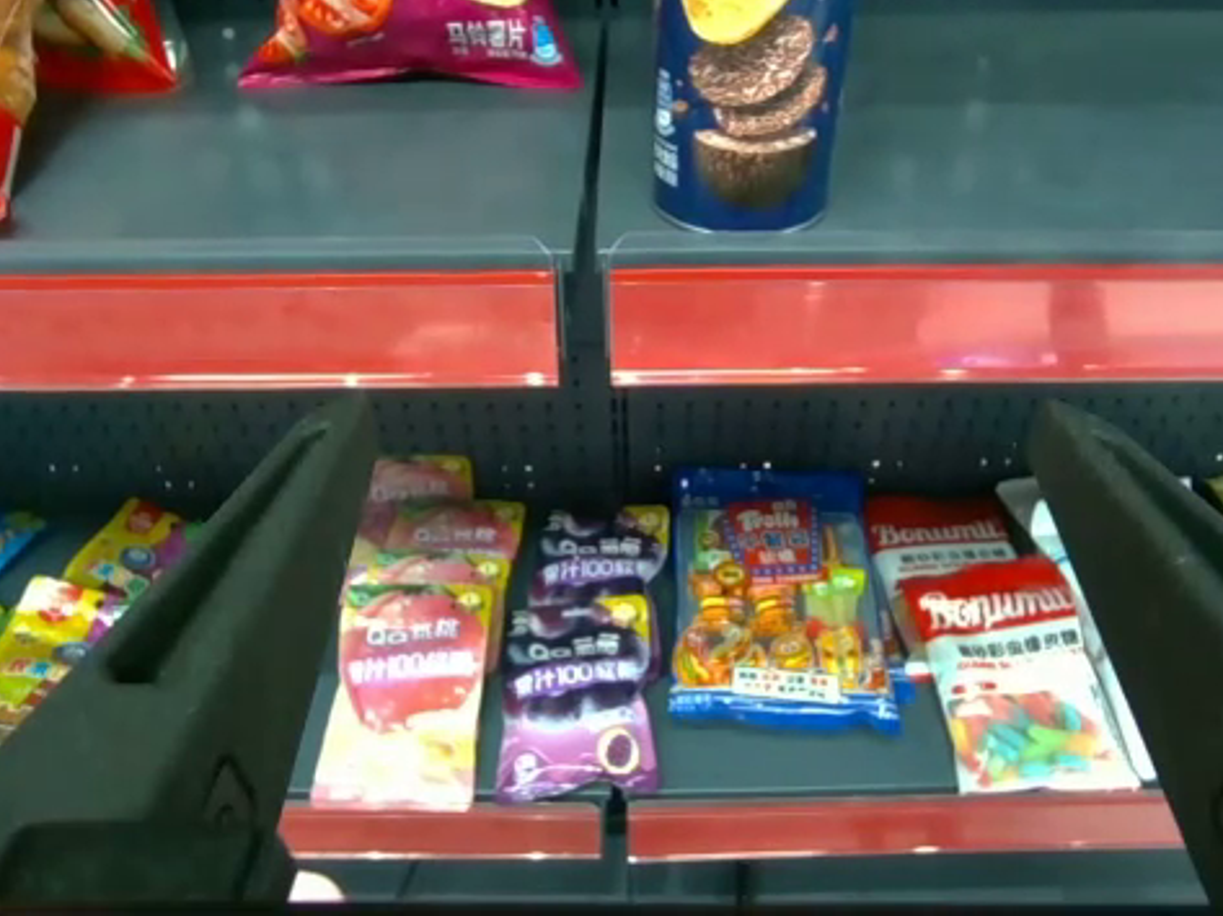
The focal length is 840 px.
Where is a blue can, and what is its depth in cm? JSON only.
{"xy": [753, 40], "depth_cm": 25.0}
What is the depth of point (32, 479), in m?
0.74
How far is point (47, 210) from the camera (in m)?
0.32
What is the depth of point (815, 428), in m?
0.71
